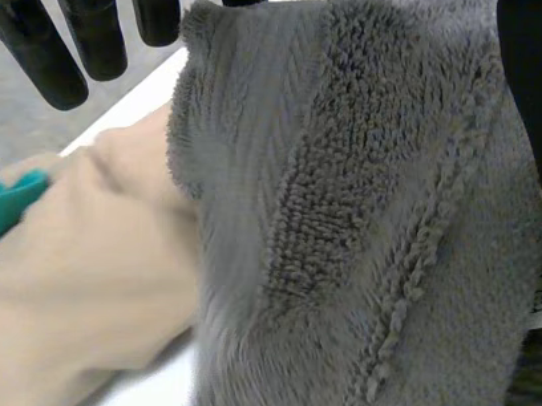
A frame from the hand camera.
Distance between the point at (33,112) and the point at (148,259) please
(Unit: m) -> 0.474 meters
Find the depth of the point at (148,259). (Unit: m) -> 0.209 meters
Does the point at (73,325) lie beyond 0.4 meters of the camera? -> no
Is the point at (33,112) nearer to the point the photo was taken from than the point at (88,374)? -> no
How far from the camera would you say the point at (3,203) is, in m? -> 0.283 meters
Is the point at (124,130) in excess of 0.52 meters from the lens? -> no
